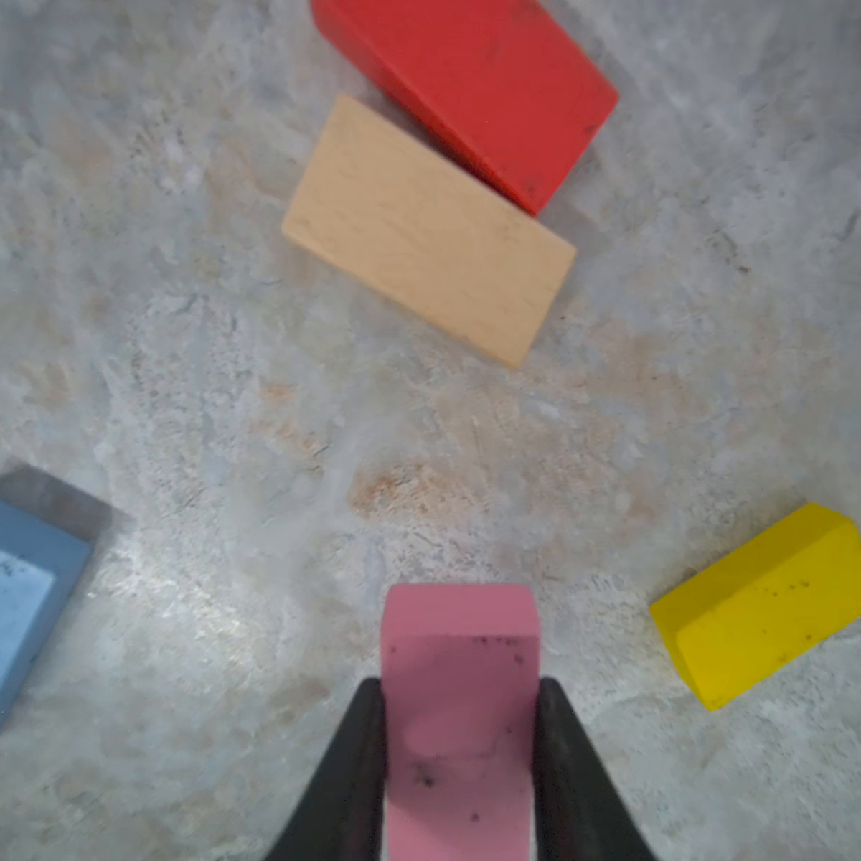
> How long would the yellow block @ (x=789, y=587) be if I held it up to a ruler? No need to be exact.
Roughly 0.06 meters
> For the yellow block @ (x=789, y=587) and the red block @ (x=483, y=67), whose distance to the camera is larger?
The yellow block
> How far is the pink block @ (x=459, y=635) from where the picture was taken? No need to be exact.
Roughly 0.08 meters
